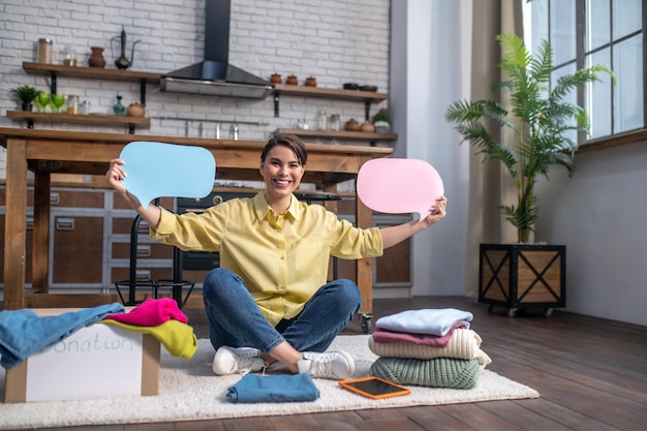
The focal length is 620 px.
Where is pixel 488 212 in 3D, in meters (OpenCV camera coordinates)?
(1.19, -0.02, 4.44)

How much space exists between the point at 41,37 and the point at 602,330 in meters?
4.38

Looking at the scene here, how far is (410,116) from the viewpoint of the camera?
5.10 metres

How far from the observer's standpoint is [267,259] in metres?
1.86

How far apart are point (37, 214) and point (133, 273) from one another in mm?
844

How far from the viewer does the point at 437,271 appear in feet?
16.7

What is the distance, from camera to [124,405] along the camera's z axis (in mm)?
1450

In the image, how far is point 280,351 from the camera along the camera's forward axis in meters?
1.70

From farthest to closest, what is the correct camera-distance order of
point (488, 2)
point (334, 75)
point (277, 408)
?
point (334, 75) > point (488, 2) > point (277, 408)

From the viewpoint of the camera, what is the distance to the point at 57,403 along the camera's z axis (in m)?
1.46

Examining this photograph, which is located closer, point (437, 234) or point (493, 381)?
point (493, 381)

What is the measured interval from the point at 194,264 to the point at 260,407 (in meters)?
2.94

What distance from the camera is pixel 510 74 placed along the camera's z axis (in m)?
3.78

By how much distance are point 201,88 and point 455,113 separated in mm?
2016

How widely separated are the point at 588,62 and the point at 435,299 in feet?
6.56

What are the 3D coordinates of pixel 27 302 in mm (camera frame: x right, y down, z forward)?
(-1344, 394, 2791)

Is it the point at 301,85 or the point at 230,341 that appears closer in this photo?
the point at 230,341

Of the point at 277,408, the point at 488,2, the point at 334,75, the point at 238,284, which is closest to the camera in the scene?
the point at 277,408

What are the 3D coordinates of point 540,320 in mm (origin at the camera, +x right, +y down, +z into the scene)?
(1203, 586, 3418)

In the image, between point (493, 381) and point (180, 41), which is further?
point (180, 41)

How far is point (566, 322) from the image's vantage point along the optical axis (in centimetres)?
334

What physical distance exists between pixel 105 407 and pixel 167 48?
404 cm

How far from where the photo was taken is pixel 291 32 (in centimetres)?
524
